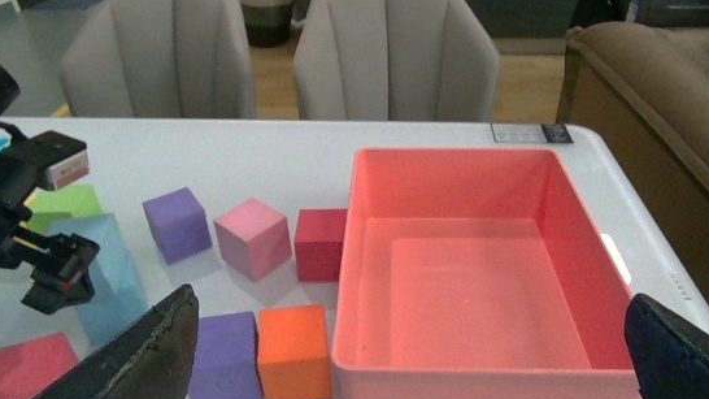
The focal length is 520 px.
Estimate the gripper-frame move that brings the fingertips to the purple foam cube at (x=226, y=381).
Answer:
left: 12.8cm / down: 28.5cm / forward: 21.8cm
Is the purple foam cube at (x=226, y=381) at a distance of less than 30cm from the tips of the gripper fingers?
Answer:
no
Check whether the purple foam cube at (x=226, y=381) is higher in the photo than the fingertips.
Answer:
no
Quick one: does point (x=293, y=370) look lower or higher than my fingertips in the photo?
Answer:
lower
